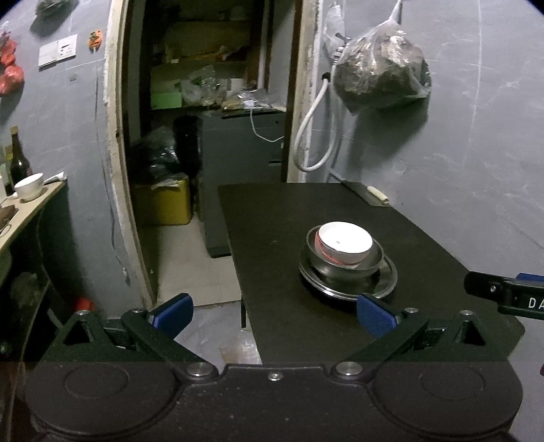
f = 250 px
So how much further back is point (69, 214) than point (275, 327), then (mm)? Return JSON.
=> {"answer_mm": 455}
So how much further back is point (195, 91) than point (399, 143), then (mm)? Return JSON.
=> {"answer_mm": 1064}
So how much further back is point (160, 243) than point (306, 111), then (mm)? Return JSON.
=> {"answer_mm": 745}
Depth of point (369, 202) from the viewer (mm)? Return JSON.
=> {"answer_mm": 697}
